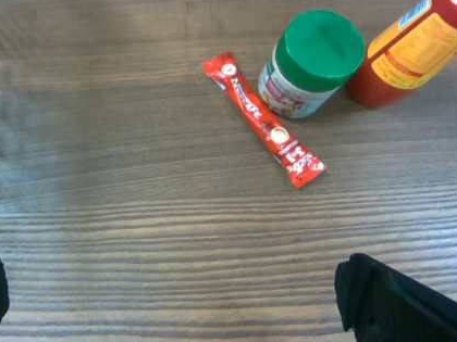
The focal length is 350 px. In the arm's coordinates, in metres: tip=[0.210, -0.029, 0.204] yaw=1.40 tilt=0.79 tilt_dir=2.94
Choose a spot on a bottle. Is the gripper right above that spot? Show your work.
Bottle: pixel (411, 50)
Going straight down, the gripper lands at: (166, 270)
Offset right in the picture ~ 0.191 m
Offset up in the picture ~ 0.167 m
Picture right, in the arm's axes = (cos(yaw), sin(yaw)) = (cos(1.40), sin(1.40)) = (0.170, 0.985)
Picture up, in the arm's axes = (-sin(yaw), cos(yaw)) = (-0.985, 0.170)
Move = offset right * picture right + offset up * picture up = 0.191 * (0.170, 0.985) + 0.167 * (-0.985, 0.170) = (-0.132, 0.217) m
Goal = tip + move = (0.210, -0.029) + (-0.132, 0.217) = (0.078, 0.188) m
Length of the move = sqrt((-0.132)**2 + 0.217**2) = 0.254 m
Lined up (within 0.02 m)? 0.254 >= 0.02, so no
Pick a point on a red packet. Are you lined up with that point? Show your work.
Red packet: pixel (303, 164)
Going straight down, the gripper lands at: (166, 270)
Offset right in the picture ~ 0.123 m
Offset up in the picture ~ 0.093 m
Picture right, in the arm's axes = (cos(yaw), sin(yaw)) = (cos(1.40), sin(1.40)) = (0.170, 0.985)
Picture up, in the arm's axes = (-sin(yaw), cos(yaw)) = (-0.985, 0.170)
Move = offset right * picture right + offset up * picture up = 0.123 * (0.170, 0.985) + 0.093 * (-0.985, 0.170) = (-0.071, 0.137) m
Goal = tip + move = (0.210, -0.029) + (-0.071, 0.137) = (0.139, 0.108) m
Length of the move = sqrt((-0.071)**2 + 0.137**2) = 0.154 m
Lined up (within 0.02 m)? 0.154 >= 0.02, so no
